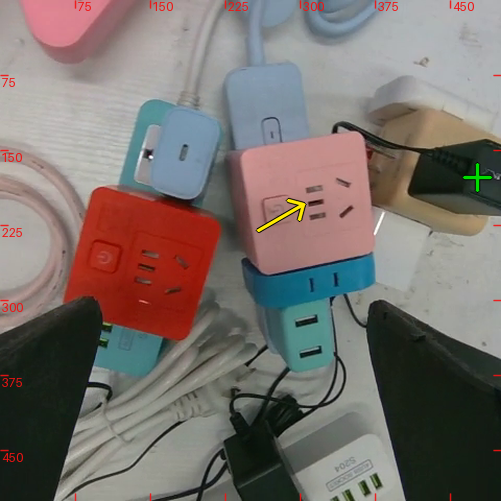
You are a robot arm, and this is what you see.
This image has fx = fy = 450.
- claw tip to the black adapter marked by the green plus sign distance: 4.8 in
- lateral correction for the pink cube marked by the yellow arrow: Right
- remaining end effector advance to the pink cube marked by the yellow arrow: 2.7 in
